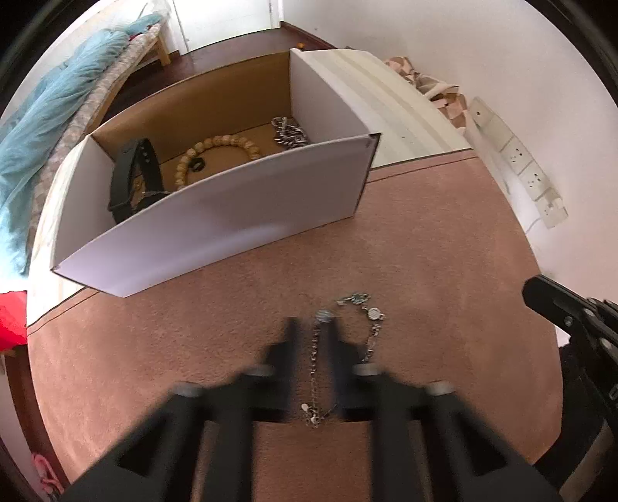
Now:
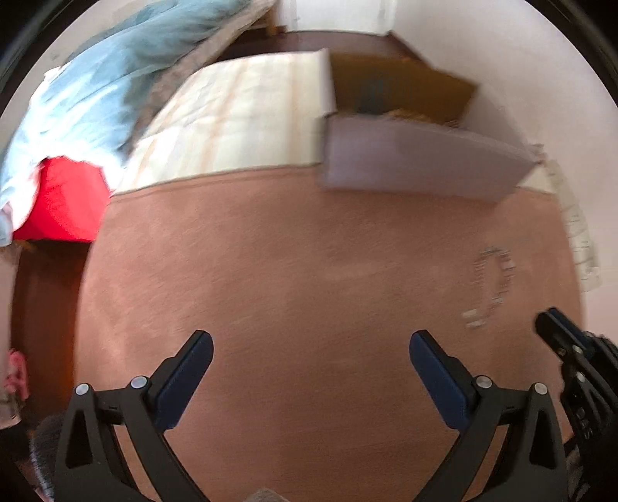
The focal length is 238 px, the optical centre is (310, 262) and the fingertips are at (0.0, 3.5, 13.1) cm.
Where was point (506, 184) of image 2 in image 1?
[341, 189]
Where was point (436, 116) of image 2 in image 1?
[254, 122]
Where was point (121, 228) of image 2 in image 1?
[38, 359]
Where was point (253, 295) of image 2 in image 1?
[110, 412]
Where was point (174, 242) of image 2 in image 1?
[63, 370]
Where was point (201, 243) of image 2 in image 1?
[74, 369]
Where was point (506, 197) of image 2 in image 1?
[359, 203]
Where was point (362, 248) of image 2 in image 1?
[159, 359]
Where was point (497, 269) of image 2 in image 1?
[357, 328]
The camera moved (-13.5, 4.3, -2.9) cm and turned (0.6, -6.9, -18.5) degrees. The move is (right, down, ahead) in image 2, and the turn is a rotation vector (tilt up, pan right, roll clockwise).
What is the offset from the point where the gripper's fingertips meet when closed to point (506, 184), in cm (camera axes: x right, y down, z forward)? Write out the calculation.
In image 1: (341, 189)
Lens distortion: too large to triangulate
Estimated depth ≈ 14.9 cm
Right of the camera ≈ 17.5 cm
Down from the camera ≈ -7.0 cm
Offset = (right, down, depth) - fingertips = (17.5, -7.0, 14.9) - (0.0, 3.5, 13.1) = (17.5, -10.5, 1.8) cm
Between the fingers? no
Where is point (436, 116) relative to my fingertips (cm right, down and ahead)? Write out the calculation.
In image 1: (254, 122)
Lens distortion: too large to triangulate
Estimated depth ≈ 21.1 cm
Right of the camera ≈ 14.7 cm
Down from the camera ≈ -17.1 cm
Offset = (right, down, depth) - fingertips = (14.7, -17.1, 21.1) - (0.0, 3.5, 13.1) = (14.7, -20.6, 8.0) cm
Between the fingers? no
